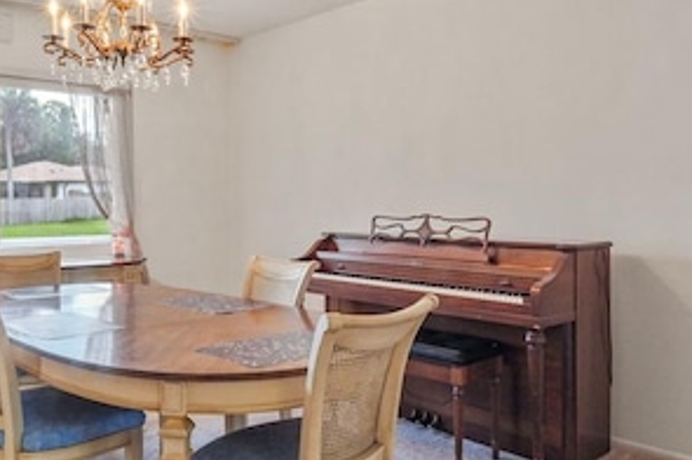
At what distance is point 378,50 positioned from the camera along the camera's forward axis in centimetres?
455

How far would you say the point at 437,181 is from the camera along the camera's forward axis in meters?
4.25

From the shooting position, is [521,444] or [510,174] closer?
[521,444]

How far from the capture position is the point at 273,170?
17.4 feet

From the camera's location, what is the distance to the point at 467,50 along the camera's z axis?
13.3 ft

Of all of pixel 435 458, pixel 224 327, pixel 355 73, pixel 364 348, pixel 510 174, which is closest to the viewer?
pixel 364 348

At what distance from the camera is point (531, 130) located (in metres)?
3.82

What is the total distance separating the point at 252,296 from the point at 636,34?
7.18 ft

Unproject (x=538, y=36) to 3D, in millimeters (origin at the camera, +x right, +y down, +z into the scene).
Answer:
(979, -1014, 3771)

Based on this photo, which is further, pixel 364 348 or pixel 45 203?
pixel 45 203

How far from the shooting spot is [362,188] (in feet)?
15.4

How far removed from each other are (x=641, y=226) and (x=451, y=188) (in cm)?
108

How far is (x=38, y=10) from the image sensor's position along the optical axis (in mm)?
4381

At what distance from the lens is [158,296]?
9.61ft

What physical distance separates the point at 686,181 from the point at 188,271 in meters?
3.49

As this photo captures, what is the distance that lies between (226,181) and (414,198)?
191cm

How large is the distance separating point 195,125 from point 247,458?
12.9 ft

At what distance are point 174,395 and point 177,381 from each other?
0.04 m

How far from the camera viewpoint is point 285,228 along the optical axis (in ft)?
17.1

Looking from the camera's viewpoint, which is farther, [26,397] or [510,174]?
[510,174]

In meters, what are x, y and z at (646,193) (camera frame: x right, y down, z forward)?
(1.37, -0.17, 3.43)

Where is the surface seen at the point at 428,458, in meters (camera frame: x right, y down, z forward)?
(0.36, 1.06, 3.27)

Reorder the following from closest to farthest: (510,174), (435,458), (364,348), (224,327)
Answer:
(364,348) → (224,327) → (435,458) → (510,174)
